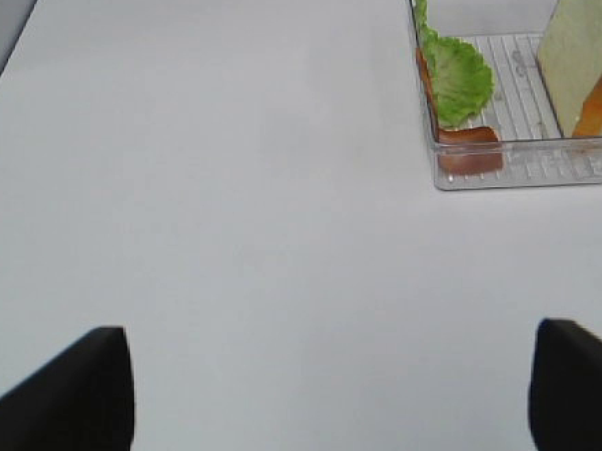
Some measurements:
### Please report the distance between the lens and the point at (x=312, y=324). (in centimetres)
Looks like 40.9 cm.

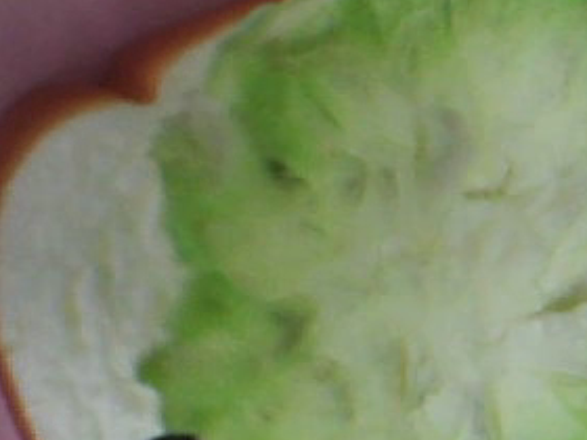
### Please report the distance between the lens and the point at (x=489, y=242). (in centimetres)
Looks like 16.0 cm.

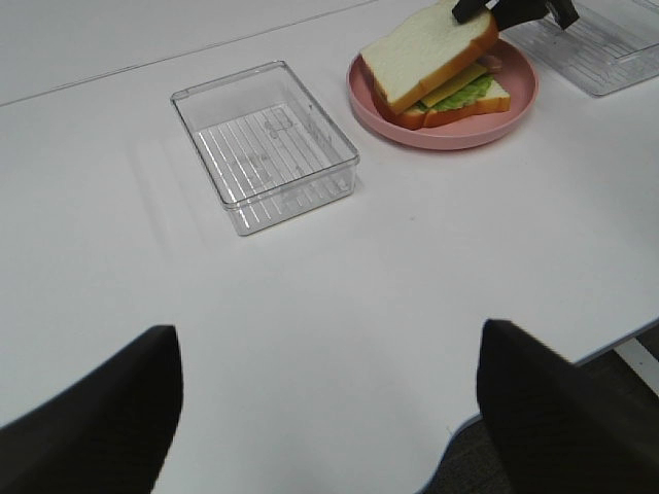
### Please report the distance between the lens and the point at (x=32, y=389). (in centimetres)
Looks like 38.4 cm.

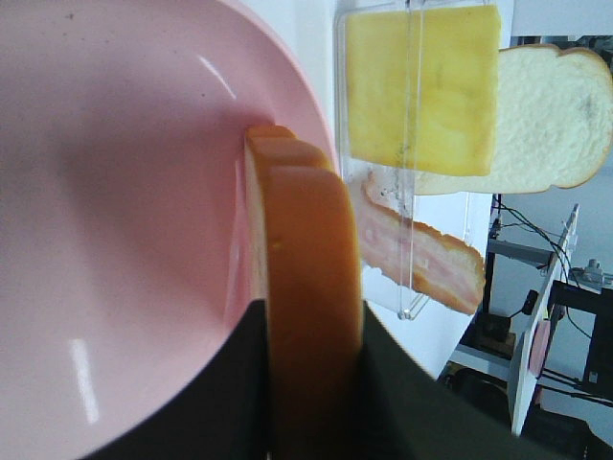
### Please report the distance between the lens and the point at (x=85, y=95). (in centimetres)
Looks like 14.5 cm.

